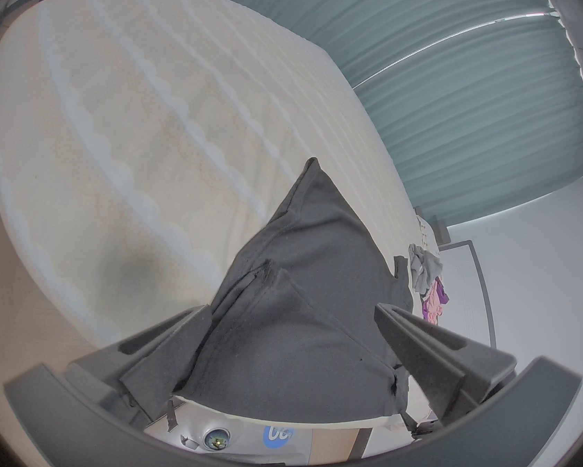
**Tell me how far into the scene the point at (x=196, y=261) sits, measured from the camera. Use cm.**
12.3

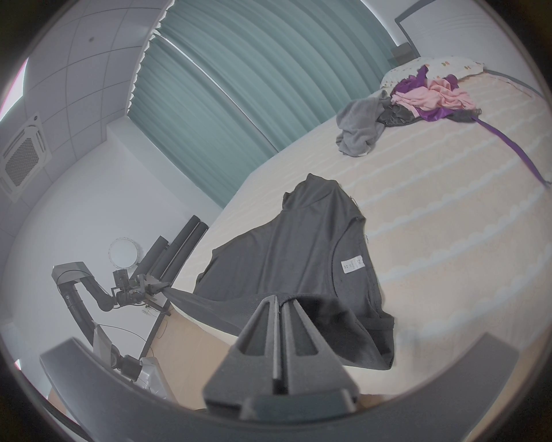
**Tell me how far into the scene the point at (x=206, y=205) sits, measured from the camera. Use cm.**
260.7

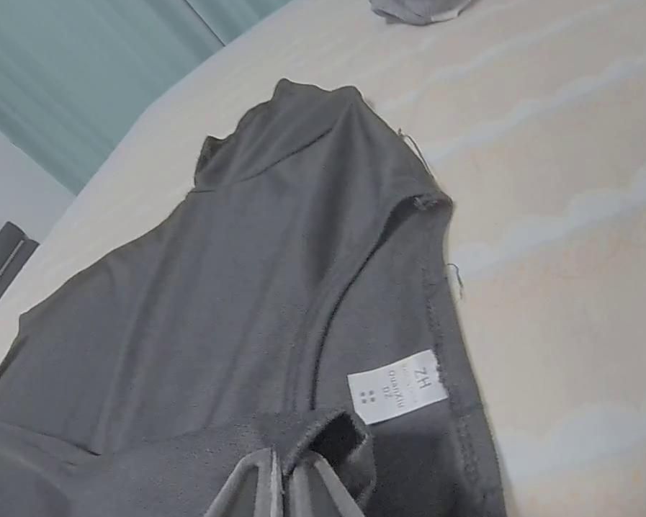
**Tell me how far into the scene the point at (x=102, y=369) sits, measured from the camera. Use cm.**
24.0

